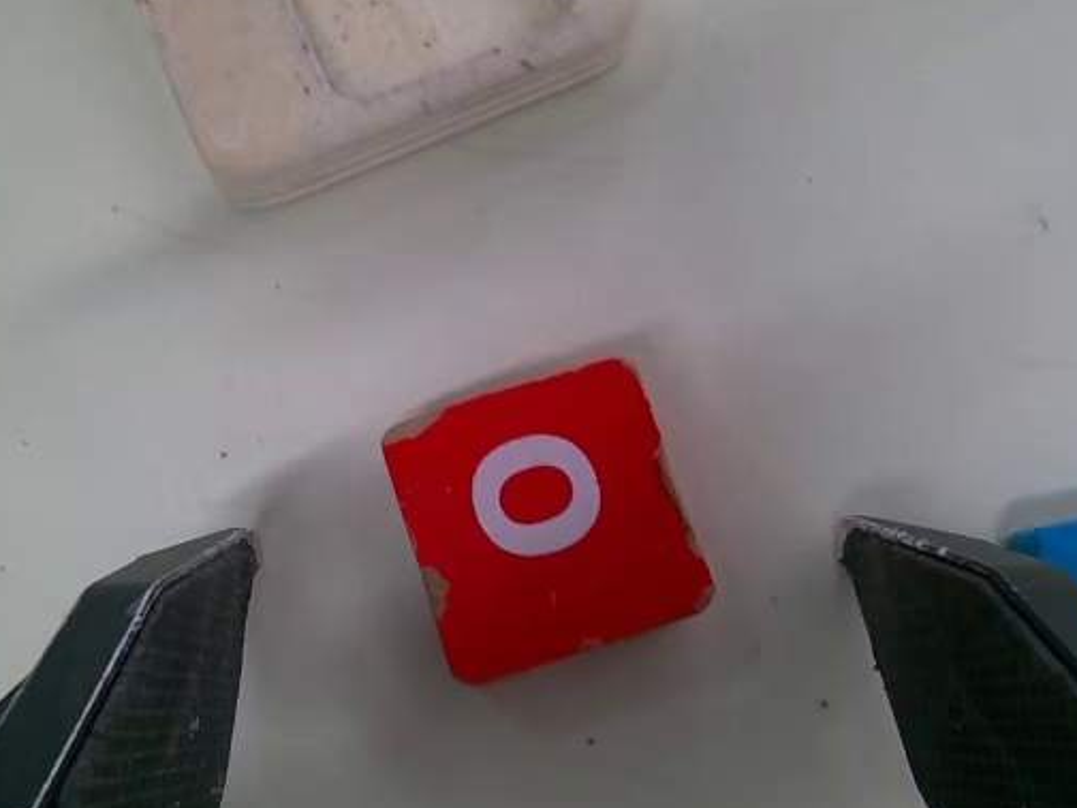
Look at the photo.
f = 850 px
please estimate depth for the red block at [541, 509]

approx. 0.100 metres

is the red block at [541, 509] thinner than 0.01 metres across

nope

